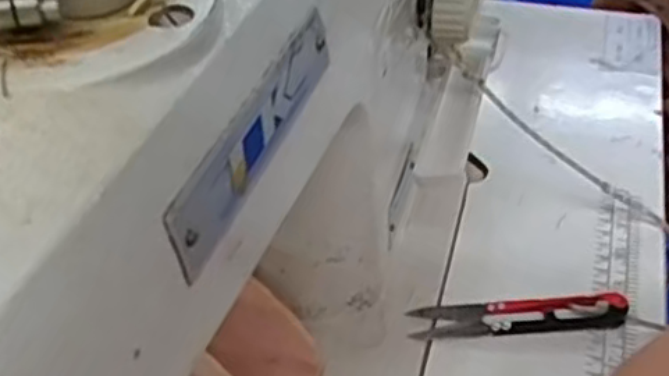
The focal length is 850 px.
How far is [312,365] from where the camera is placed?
0.400 meters

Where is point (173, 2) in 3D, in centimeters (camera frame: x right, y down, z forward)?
(-4.2, -4.9, 22.5)

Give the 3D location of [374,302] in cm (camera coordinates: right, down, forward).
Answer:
(2.0, 5.8, 43.1)

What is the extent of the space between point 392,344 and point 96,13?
9.87 inches

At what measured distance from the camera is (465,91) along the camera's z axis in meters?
0.457

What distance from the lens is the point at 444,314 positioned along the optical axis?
0.429 metres

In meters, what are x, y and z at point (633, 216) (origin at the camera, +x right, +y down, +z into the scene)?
(0.166, 0.016, 0.472)

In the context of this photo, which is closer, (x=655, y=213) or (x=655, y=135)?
(x=655, y=213)

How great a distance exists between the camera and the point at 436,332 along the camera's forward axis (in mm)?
422

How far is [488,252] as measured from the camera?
1.527ft

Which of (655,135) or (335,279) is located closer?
(335,279)

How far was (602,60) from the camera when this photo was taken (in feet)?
1.963

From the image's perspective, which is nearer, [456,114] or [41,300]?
[41,300]

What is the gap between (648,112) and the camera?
0.546 m

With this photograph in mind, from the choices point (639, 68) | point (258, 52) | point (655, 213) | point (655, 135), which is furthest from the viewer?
point (639, 68)

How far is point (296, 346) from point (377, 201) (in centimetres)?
7.7

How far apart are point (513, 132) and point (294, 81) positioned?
0.763ft

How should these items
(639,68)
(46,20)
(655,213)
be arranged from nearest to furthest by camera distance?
(46,20)
(655,213)
(639,68)

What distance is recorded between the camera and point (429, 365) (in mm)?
408

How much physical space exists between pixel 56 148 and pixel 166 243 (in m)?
0.034

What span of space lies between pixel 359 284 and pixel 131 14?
231 mm

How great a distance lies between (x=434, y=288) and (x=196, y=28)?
26.0 cm

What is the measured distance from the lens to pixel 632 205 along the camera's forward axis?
1.543 feet
